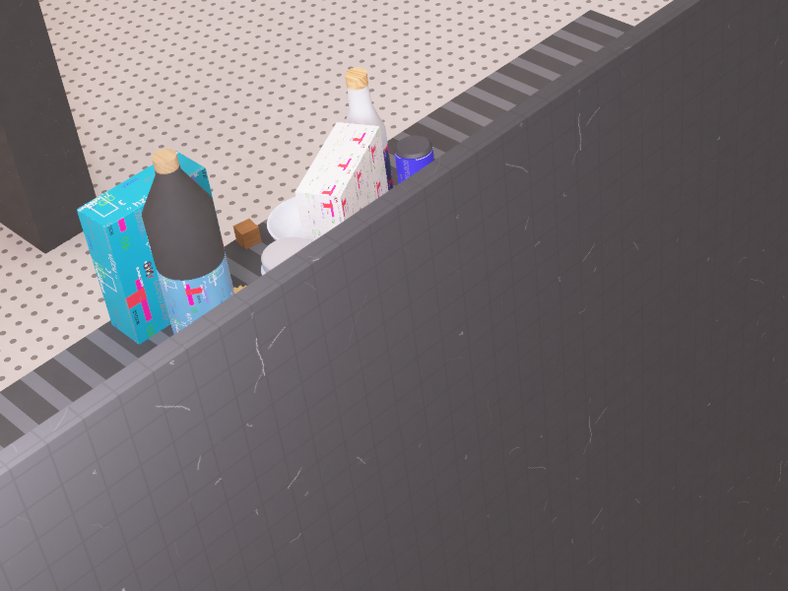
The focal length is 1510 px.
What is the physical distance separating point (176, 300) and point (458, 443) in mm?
593

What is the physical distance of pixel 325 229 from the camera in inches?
74.89

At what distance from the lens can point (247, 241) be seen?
2.130 metres

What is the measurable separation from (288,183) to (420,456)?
2.375 m

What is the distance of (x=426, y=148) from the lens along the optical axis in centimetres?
204.3

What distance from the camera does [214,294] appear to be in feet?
6.147

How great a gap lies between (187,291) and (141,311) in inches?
5.75

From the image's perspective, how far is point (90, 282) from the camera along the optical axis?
3.471m

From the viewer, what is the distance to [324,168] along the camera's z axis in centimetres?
190.7

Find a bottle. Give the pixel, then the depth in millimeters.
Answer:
(184, 242), 1810 millimeters

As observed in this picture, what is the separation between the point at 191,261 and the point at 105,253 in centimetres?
15.1

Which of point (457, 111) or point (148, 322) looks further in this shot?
point (457, 111)

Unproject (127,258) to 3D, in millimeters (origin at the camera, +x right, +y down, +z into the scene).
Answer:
(-340, -47, 1922)

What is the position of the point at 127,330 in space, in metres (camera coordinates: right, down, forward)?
(-0.355, 0.047, 2.006)

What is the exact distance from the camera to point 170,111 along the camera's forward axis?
3.992 metres

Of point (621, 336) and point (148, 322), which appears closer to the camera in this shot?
point (621, 336)

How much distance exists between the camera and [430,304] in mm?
1278

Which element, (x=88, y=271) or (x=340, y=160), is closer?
(x=340, y=160)
